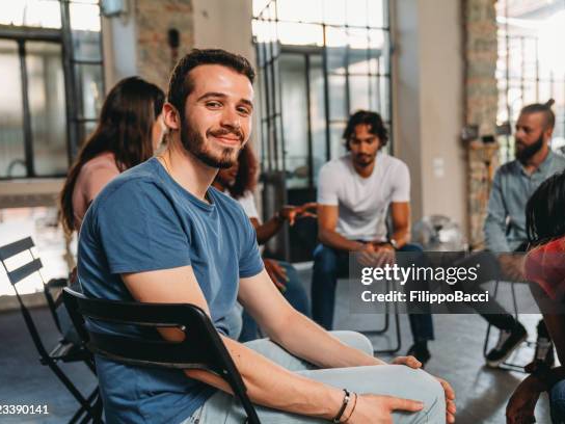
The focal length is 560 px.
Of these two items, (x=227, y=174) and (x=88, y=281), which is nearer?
(x=88, y=281)

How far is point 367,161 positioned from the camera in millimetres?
3168

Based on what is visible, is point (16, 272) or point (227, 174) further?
point (227, 174)

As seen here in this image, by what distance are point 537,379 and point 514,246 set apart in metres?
1.68

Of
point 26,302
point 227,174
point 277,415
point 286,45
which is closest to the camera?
point 277,415

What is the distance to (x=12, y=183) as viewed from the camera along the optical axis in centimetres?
488

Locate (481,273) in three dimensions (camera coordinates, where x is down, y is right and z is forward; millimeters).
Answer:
(335, 1077, 3010)

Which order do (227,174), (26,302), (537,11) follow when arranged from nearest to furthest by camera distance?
(227,174) → (26,302) → (537,11)

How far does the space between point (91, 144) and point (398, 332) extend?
188 cm

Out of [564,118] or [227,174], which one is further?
[564,118]

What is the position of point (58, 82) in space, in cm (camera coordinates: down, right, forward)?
(-122, -210, 529)

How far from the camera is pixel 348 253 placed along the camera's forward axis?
3.05 meters

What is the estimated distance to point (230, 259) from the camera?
1341 millimetres

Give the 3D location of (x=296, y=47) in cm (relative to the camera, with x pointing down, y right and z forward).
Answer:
(-174, 15, 592)

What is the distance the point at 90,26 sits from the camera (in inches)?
199

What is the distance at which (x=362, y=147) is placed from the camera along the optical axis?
10.3 feet

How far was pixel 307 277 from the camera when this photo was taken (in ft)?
17.7

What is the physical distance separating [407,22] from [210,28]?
2227 mm

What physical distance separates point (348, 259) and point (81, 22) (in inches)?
138

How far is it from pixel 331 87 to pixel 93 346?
509 cm

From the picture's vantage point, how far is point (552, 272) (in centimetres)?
146

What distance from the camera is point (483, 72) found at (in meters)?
5.94

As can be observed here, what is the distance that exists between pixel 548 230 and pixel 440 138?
178 inches
